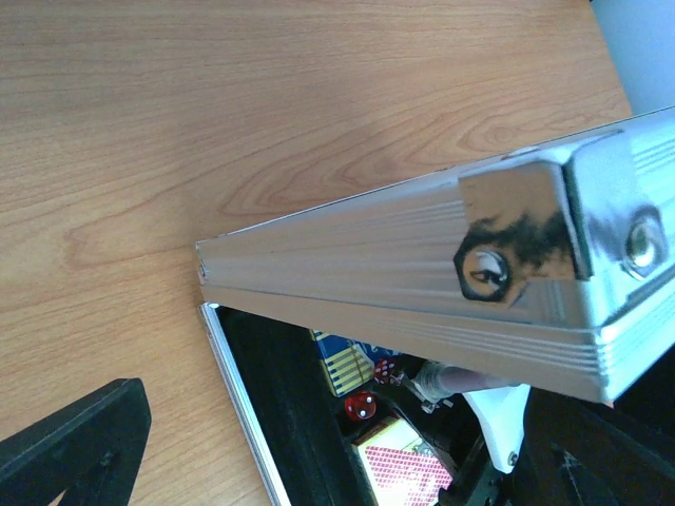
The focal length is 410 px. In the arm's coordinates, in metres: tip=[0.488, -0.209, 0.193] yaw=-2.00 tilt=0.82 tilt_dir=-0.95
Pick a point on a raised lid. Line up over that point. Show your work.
Raised lid: at (423, 306)
Going straight down, the gripper lands at: (198, 376)
Offset right in the picture ~ 0.000 m
Offset up in the picture ~ 0.019 m
Picture right, in the arm's axes = (cos(yaw), sin(yaw)) = (cos(-2.00), sin(-2.00)) = (-0.416, -0.909)
Picture up, in the arm's axes = (-sin(yaw), cos(yaw)) = (0.909, -0.416)
Move = offset right * picture right + offset up * picture up = 0.000 * (-0.416, -0.909) + 0.019 * (0.909, -0.416) = (0.017, -0.008) m
Target = tip + move = (0.488, -0.209) + (0.017, -0.008) = (0.505, -0.217) m
Distance to move = sqrt(0.017**2 + (-0.008)**2) = 0.019 m
Lined up already (within 0.02 m)? 0.019 < 0.02, so yes
